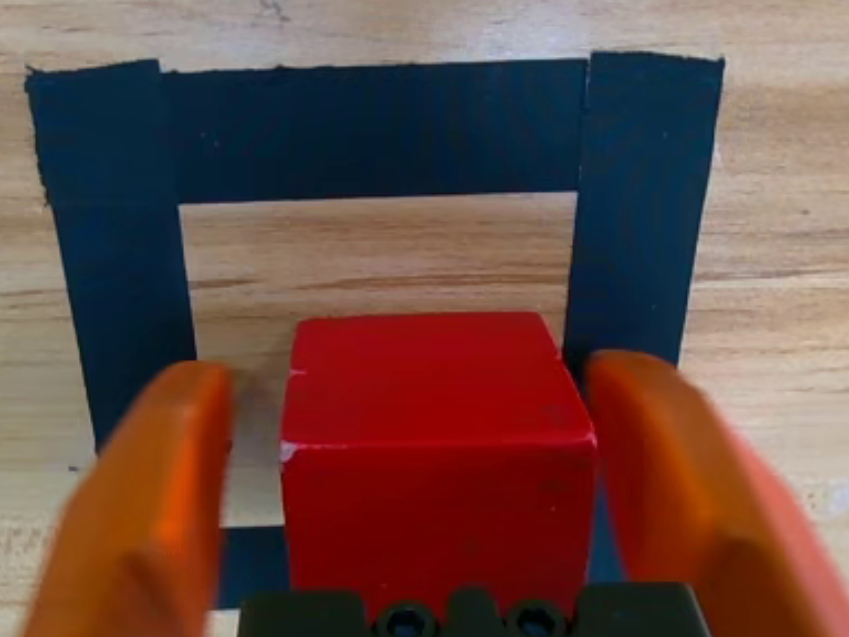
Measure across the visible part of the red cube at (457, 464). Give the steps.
Actual size ≈ 4.0 cm
Endpoints: (281, 470), (595, 460)
Apparent size = √((595 − 281)² + (470 − 460)²) = 314 px
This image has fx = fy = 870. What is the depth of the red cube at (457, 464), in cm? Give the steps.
Depth = focal length × actual size / apparent size = 870 × 4.0 / 314 = 11.1 cm
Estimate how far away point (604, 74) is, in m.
0.127
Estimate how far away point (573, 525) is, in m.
0.116
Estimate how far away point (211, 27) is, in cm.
12.5
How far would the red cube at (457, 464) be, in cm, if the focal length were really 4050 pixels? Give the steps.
Depth = focal length × actual size / apparent size = 4050 × 4.0 / 314 = 51.6 cm
